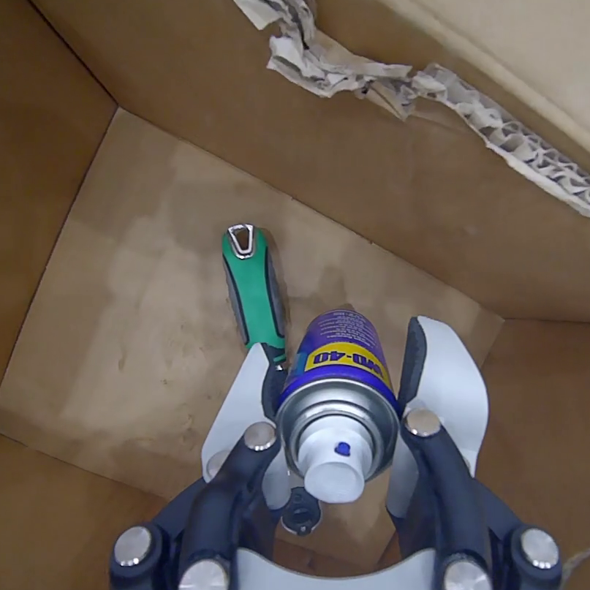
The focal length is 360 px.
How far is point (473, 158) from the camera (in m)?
0.105
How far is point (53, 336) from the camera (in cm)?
21.8
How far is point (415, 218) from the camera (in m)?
0.171
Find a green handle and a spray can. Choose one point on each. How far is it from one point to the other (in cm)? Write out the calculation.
Green handle: pixel (250, 278), depth ≈ 21.3 cm
Spray can: pixel (338, 411), depth ≈ 9.0 cm
Gap in the image plane ≈ 7.6 cm
Depth gap = 21.3 - 9.0 = 12.3 cm
Distance = √(gap in the image plane² + depth gap²) = √(7.6² + 12.3²) = 14.5 cm
